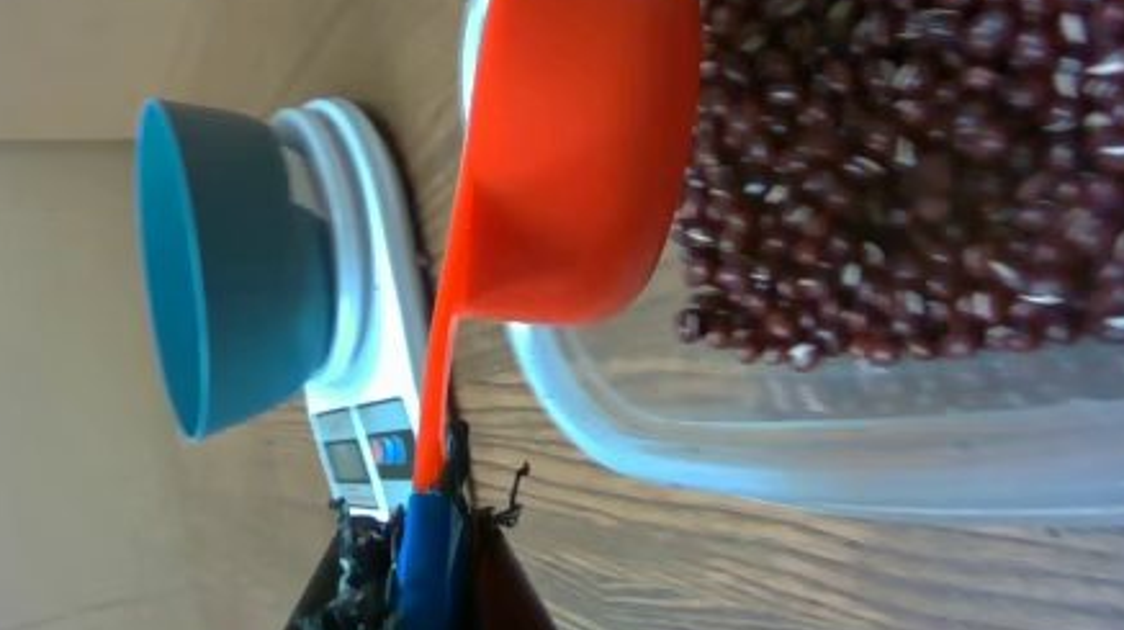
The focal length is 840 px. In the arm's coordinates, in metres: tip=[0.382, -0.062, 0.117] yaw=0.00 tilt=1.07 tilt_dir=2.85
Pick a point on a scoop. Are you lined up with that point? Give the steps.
Scoop: pixel (587, 68)
Going straight down, the gripper lands at: (819, 452)
Offset right in the image ≈ -0.011 m
Offset up in the image ≈ 0.056 m
Image right, in the arm's axes = (cos(yaw), sin(yaw)) = (cos(0.00), sin(0.00)) = (1.000, 0.000)
Image up, in the arm's axes = (-sin(yaw), cos(yaw)) = (0.000, 1.000)
Move = offset right × image right + offset up × image up = -0.011 × (1.000, 0.000) + 0.056 × (0.000, 1.000) = (-0.011, 0.056) m
Target = tip + move = (0.382, -0.062) + (-0.011, 0.056) = (0.371, -0.006) m
Length of the move = √((-0.011)² + 0.056²) = 0.057 m
Lined up (within 0.02 m)? 0.057 ≥ 0.02, so no
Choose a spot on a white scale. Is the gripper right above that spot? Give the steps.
White scale: pixel (363, 384)
Going straight down, the gripper lands at: (819, 452)
Offset right in the image ≈ -0.287 m
Offset up in the image ≈ -0.082 m (measured parallel to the ground, though from here the point appears above the landing spot)
Image right, in the arm's axes = (cos(yaw), sin(yaw)) = (cos(0.00), sin(0.00)) = (1.000, 0.000)
Image up, in the arm's axes = (-sin(yaw), cos(yaw)) = (0.000, 1.000)
Move = offset right × image right + offset up × image up = -0.287 × (1.000, 0.000) + (-0.082) × (0.000, 1.000) = (-0.287, -0.082) m
Target = tip + move = (0.382, -0.062) + (-0.287, -0.082) = (0.095, -0.144) m
Length of the move = √((-0.287)² + (-0.082)²) = 0.298 m
Lined up (within 0.02 m)? 0.298 ≥ 0.02, so no
